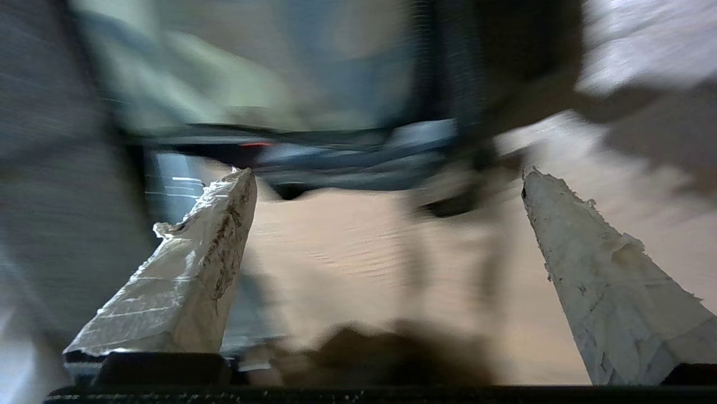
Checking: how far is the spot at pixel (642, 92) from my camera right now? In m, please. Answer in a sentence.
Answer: Relative to the camera, the spot at pixel (642, 92) sits at a depth of 0.244 metres.
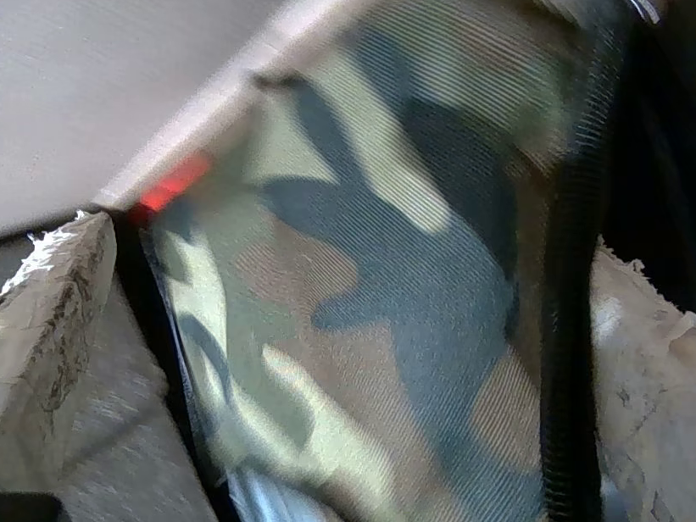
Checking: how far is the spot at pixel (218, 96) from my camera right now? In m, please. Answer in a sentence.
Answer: Relative to the camera, the spot at pixel (218, 96) sits at a depth of 0.413 metres.
